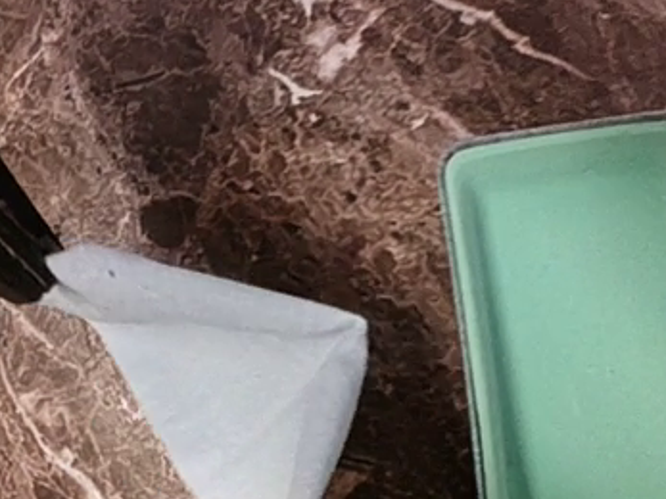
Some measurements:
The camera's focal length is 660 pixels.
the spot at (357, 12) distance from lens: 18.4 cm
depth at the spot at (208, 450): 11.6 cm
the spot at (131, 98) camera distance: 19.2 cm
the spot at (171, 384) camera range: 11.9 cm
